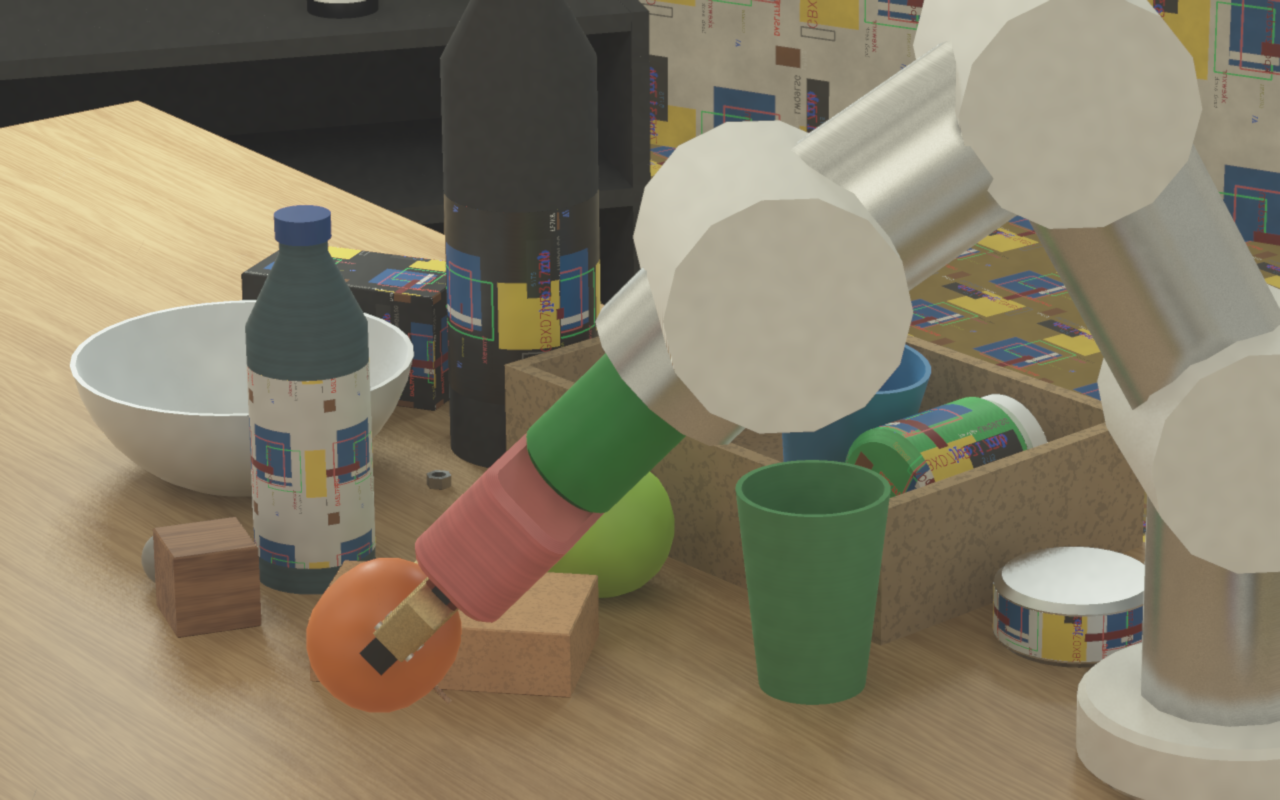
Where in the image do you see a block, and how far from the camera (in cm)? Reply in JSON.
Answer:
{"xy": [207, 577], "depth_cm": 222.5}

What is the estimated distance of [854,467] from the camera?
2.160 meters

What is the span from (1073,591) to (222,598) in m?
0.440

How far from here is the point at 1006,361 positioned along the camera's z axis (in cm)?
514.6

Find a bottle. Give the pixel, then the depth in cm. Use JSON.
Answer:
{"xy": [309, 412], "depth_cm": 224.8}

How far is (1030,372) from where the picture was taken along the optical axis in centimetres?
510.9

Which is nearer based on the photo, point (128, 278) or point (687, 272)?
point (687, 272)

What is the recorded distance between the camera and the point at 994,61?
74.30 inches

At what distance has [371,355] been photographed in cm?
249.2

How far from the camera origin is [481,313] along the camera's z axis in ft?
7.956

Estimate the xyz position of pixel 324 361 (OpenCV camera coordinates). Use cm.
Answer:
(-16.5, -2.0, 224.1)

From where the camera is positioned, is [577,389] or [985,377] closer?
[577,389]

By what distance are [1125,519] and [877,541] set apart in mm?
245

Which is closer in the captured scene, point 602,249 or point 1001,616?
point 1001,616

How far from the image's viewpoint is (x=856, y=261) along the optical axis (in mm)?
1858

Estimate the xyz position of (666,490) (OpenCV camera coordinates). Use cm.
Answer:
(1.4, 4.9, 231.6)

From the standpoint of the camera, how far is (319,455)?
2257 millimetres

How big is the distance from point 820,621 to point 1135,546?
278mm

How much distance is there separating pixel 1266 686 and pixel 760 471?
0.286m
